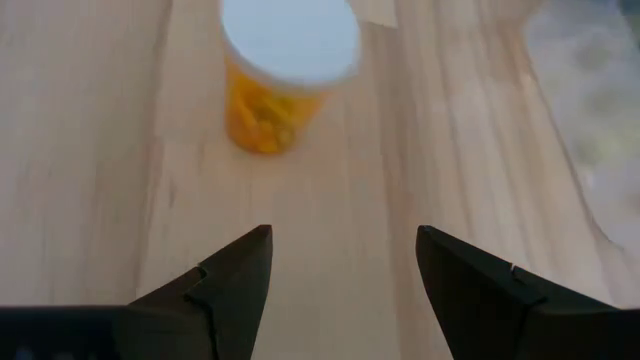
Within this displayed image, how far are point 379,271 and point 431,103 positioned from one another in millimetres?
108

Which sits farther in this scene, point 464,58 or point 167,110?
point 464,58

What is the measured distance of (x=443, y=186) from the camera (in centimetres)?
18.1

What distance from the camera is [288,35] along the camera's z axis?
9.9cm

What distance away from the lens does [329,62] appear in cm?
10.0

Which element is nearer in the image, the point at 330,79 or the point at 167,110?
the point at 330,79

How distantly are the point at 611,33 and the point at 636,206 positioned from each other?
16.0cm

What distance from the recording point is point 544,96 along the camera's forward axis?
0.230 m

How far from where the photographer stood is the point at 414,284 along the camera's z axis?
0.158 m

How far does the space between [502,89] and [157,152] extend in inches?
8.60

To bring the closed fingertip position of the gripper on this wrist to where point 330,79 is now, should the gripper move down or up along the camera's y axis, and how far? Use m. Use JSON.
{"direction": "up", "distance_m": 0.050}

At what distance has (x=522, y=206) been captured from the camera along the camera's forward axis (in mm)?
194

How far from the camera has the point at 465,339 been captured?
0.258 feet

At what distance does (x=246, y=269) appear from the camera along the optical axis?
0.077 m

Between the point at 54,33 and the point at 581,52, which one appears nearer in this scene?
the point at 54,33

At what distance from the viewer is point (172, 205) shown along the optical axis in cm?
13.7

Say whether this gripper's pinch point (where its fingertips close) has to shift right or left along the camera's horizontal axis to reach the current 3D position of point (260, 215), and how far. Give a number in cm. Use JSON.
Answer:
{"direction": "left", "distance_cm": 3.7}

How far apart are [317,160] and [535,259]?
138 millimetres

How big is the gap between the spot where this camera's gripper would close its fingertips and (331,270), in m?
0.045

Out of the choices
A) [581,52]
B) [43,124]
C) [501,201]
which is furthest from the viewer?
[581,52]

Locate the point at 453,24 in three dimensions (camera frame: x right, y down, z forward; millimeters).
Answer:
(95, -111, 227)

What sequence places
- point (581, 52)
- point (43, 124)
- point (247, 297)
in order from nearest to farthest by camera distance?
point (247, 297)
point (43, 124)
point (581, 52)

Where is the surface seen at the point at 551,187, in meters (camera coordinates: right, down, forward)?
(0.149, 0.003, 0.206)

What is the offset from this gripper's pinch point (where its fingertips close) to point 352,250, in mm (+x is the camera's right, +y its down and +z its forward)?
(6, 14, 45)

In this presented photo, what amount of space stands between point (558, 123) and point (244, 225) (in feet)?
0.731

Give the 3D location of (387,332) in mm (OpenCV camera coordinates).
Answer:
(31, 68, 147)

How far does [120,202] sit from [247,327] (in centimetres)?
8.6
